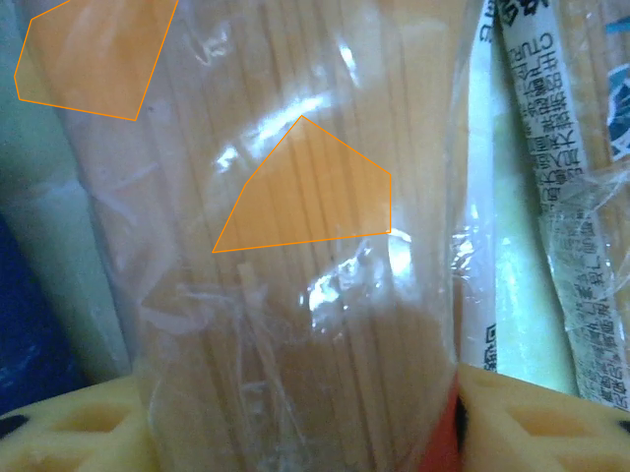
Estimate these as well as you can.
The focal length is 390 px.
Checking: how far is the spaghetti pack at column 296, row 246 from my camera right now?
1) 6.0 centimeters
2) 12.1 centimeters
1)
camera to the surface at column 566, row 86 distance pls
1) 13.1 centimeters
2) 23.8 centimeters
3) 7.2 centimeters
3)
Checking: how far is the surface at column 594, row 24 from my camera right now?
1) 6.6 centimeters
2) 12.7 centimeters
1)
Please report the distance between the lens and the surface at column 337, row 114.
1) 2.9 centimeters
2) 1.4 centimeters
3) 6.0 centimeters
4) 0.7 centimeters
3)
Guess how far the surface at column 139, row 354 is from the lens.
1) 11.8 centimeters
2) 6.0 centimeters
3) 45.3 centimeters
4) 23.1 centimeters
2)
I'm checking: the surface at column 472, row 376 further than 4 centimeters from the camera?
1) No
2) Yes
2)
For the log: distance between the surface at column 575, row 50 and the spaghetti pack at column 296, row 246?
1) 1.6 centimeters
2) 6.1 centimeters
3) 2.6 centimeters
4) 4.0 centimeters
2)
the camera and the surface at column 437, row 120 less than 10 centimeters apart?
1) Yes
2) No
1)
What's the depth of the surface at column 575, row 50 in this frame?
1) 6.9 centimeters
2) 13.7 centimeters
1)
